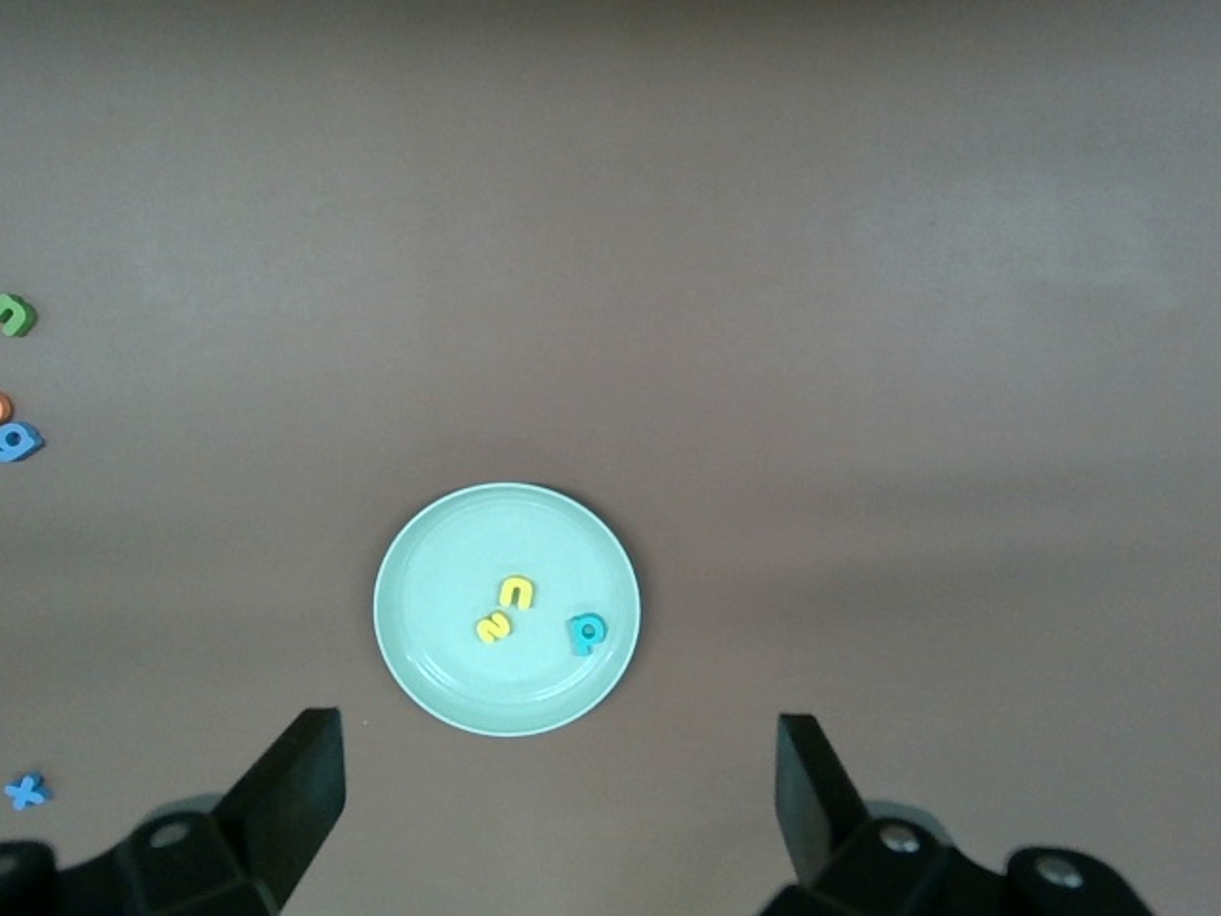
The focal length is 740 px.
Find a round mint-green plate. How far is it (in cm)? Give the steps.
Position in the image: (544, 672)
Endpoints: (374, 609), (640, 609)
Size in pixels = 640 - 374 = 266 px
Real size ≈ 19.7 cm
Depth = focal length × real size / size in pixels = 740 × 19.7 / 266 = 54.8 cm
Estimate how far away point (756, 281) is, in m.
0.544
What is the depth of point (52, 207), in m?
0.521
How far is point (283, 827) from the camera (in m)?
0.122
